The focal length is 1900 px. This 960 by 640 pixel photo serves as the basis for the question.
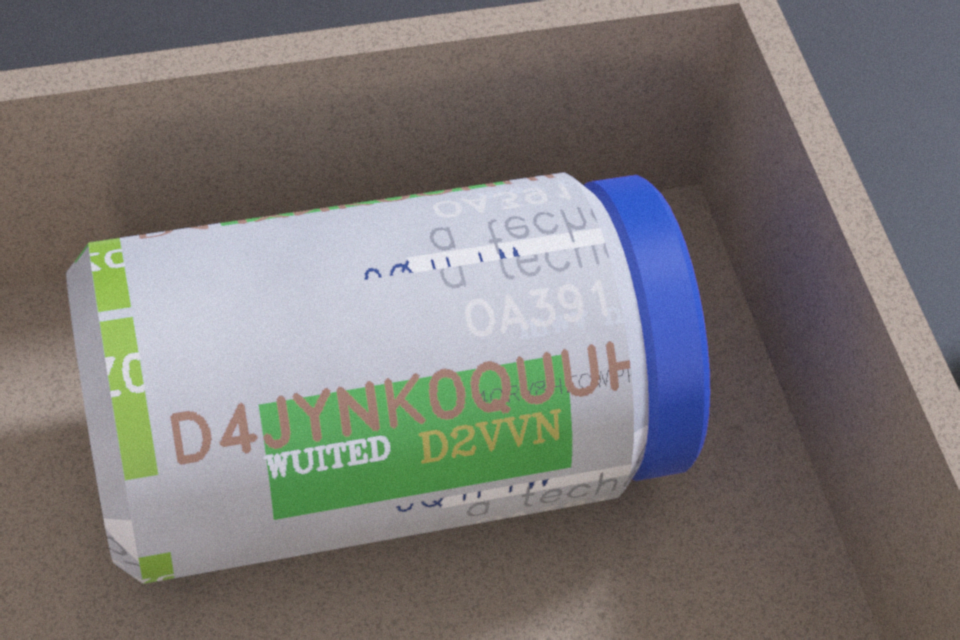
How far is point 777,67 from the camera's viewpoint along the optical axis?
482 millimetres

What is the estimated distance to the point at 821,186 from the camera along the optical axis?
459 millimetres

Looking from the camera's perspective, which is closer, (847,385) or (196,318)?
(196,318)

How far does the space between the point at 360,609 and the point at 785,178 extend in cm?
15.2

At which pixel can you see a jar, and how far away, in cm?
[385,369], 41.7 cm

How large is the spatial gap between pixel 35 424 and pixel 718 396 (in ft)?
0.589

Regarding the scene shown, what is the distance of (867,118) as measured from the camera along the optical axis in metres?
0.576

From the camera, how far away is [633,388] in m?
0.430

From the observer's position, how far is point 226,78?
1.552ft

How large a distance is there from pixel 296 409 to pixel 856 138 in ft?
0.760

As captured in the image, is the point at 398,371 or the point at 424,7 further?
the point at 424,7

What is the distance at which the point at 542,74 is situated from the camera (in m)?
0.499

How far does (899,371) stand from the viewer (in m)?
0.430

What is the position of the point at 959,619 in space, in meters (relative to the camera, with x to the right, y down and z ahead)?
(0.106, 0.066, 0.419)

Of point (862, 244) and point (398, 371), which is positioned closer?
point (398, 371)

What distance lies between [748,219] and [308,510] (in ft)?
0.523

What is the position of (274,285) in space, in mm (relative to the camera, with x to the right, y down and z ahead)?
(-45, -8, 421)

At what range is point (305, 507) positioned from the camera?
42.4cm
